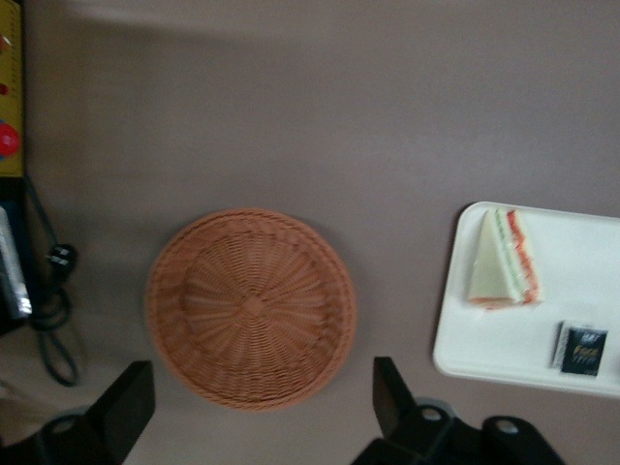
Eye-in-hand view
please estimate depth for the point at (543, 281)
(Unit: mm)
553 mm.
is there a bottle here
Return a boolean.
False
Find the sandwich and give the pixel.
(504, 261)
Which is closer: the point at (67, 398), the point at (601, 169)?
The point at (601, 169).
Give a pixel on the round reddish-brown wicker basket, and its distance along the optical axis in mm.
(252, 306), 557 mm
